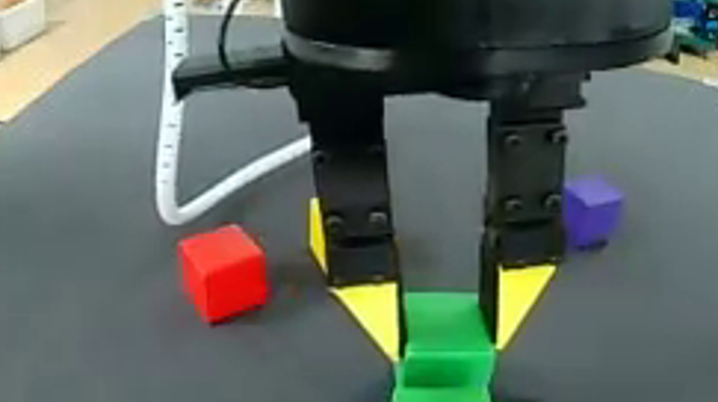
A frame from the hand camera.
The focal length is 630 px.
In the frame, the purple cube seen at (595, 205) relative to the red cube seen at (226, 279) is on the right.
The answer for where the purple cube seen at (595, 205) is vertically in the image relative to the red cube seen at (226, 279) is up.
